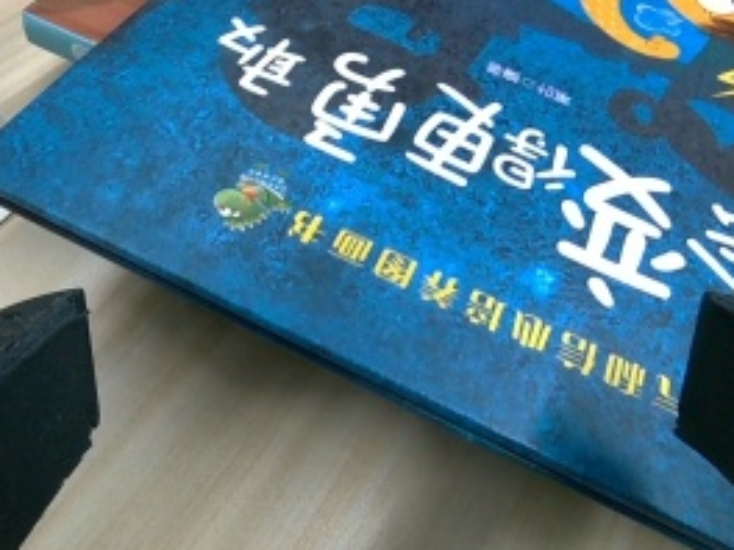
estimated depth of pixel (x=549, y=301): 0.122 m
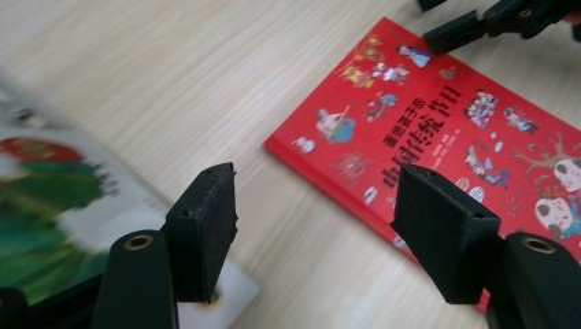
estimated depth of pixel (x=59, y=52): 0.259 m
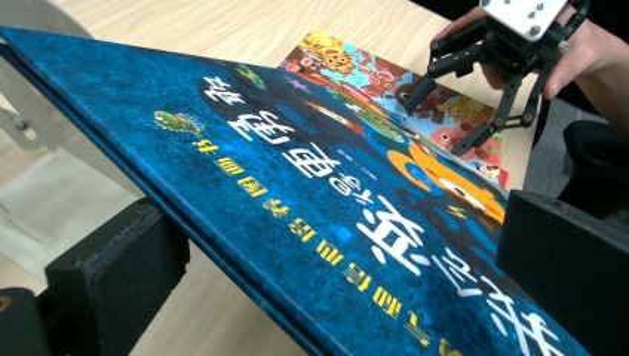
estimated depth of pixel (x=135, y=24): 0.393 m
